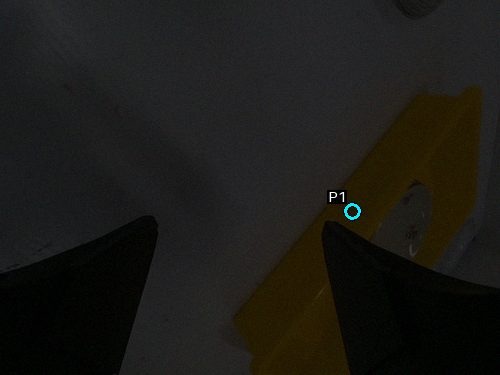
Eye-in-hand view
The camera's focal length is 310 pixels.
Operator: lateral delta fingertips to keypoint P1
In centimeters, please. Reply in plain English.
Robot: Approximately 10.6 centimetres right.
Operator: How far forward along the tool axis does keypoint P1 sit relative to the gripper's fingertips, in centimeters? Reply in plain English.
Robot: Estimated 9.5 centimetres.
